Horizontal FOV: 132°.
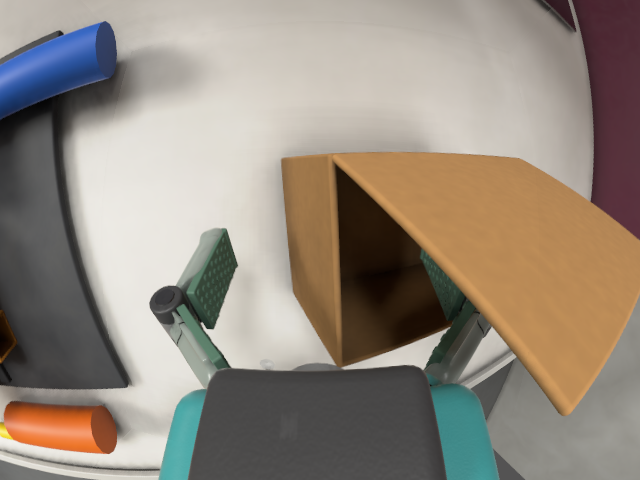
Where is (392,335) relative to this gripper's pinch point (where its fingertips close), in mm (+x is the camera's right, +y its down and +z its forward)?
(37, 52, 9)

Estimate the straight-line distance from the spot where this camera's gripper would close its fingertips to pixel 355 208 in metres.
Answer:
0.076

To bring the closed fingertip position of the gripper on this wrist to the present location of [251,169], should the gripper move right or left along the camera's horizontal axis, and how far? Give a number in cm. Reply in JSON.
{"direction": "left", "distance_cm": 4.8}

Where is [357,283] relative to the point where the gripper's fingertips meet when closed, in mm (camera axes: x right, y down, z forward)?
(25, 33, 76)

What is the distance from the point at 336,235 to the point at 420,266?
152 mm

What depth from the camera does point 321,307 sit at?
0.138 metres

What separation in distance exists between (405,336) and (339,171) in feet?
0.387

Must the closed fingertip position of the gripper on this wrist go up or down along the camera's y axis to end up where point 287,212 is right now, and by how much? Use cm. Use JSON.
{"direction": "up", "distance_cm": 1.9}

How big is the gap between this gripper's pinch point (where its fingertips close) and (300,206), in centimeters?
2.5

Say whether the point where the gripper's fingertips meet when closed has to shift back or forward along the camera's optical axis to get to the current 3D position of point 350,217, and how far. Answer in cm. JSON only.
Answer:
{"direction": "forward", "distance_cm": 6.8}

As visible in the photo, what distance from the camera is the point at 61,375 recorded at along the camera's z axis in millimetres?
145

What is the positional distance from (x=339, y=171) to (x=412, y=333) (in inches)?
4.65

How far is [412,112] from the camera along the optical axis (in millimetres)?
202

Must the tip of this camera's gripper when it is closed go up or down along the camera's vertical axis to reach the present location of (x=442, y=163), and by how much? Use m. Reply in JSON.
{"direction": "up", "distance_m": 0.031}

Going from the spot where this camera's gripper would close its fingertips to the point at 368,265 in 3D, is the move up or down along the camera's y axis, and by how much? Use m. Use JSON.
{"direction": "down", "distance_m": 0.020}

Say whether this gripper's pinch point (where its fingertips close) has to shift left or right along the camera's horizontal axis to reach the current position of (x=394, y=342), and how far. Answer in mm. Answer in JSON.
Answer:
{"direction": "right", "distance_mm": 37}

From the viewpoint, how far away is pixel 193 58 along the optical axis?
14.1cm

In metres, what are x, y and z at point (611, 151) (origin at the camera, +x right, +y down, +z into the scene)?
(0.584, -0.177, 0.316)

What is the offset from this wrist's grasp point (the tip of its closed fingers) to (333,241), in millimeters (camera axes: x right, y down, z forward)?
(2, 0, -28)

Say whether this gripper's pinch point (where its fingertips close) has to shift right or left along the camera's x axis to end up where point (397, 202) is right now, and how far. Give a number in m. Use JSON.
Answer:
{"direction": "right", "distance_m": 0.016}
